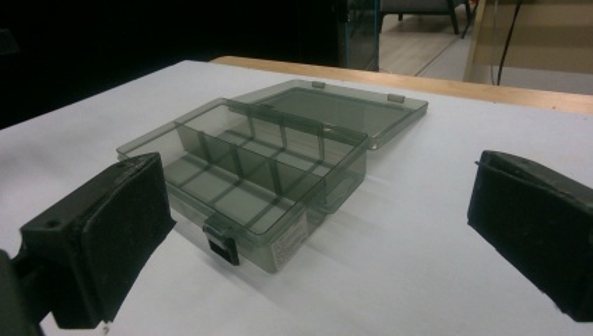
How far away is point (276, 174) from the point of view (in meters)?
0.248

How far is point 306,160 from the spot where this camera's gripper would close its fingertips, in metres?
0.187

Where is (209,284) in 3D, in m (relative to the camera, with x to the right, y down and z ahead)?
(-0.058, 0.078, 0.201)

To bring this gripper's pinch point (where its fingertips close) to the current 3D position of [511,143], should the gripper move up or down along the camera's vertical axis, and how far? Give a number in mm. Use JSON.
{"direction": "up", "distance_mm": 29}

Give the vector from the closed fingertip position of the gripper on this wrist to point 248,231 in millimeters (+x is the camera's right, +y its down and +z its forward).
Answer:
(-38, 32, 72)

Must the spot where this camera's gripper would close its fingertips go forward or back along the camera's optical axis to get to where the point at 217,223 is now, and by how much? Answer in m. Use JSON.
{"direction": "forward", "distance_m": 0.085}

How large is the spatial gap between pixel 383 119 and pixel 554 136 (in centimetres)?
15.6

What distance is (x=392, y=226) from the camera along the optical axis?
222 mm

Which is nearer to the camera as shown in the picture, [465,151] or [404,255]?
[404,255]

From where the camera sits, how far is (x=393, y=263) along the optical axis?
0.196 meters

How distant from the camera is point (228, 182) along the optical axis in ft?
0.941

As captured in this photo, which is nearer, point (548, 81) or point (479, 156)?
point (479, 156)

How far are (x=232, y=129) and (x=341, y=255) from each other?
228mm

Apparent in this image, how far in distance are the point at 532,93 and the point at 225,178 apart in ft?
1.275

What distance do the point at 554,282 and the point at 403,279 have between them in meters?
0.130

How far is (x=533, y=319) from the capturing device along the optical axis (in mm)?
157

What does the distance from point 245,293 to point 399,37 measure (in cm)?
335.6

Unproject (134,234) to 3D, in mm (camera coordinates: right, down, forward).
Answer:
(-38, 16, 72)

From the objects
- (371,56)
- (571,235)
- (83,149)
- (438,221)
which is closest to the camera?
(571,235)

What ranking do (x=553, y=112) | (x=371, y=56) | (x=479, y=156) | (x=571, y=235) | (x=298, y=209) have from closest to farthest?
(x=571, y=235) < (x=298, y=209) < (x=479, y=156) < (x=553, y=112) < (x=371, y=56)

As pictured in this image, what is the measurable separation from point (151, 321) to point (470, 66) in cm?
158.5

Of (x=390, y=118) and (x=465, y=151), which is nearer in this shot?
(x=465, y=151)

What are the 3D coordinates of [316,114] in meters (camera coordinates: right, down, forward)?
(0.026, -0.066, 0.378)

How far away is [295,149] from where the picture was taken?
12.49 inches

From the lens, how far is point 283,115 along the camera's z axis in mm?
306

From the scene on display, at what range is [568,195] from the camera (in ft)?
0.201

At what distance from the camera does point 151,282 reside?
208 millimetres
